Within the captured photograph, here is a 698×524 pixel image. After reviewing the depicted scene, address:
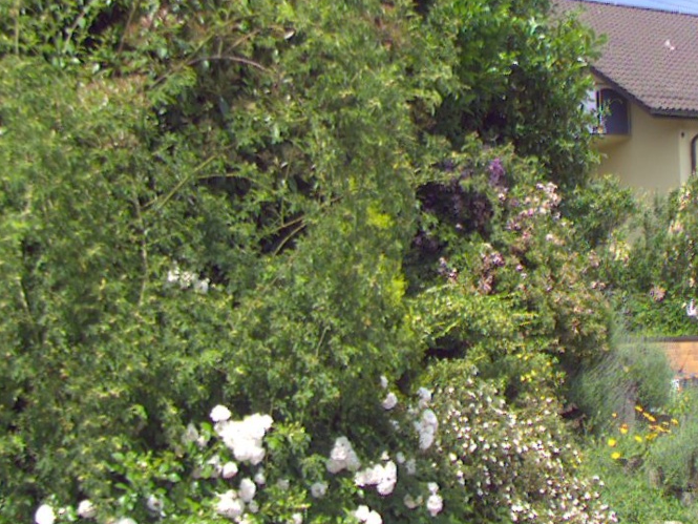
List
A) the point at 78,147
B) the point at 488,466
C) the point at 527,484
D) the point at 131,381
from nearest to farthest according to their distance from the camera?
the point at 131,381 < the point at 78,147 < the point at 488,466 < the point at 527,484

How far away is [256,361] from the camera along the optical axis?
3872mm

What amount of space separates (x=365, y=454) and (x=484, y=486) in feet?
2.61

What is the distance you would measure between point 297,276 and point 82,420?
144 cm

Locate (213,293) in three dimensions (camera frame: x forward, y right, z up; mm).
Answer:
(3904, -510, -115)

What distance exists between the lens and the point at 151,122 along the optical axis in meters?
4.95

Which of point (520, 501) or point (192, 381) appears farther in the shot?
point (520, 501)

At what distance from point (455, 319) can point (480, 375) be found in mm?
355

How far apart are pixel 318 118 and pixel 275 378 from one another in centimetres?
92

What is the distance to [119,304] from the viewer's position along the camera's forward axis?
3.61m

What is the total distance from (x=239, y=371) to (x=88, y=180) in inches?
45.0

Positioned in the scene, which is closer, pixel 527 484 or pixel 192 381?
pixel 192 381

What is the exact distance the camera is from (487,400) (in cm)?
549

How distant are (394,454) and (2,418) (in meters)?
1.65

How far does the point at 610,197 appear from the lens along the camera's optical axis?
23.3m

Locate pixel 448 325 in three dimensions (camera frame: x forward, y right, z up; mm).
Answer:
(5919, 559, -350)

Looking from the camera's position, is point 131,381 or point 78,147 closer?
point 131,381

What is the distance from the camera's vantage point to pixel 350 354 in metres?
4.12

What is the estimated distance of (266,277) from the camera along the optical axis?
403 cm

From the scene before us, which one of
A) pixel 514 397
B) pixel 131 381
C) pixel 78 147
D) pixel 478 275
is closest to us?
pixel 131 381

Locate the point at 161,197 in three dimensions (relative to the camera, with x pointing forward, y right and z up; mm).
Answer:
(4390, -794, 254)

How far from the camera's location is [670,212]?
75.2ft

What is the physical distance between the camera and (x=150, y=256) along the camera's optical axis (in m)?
4.40
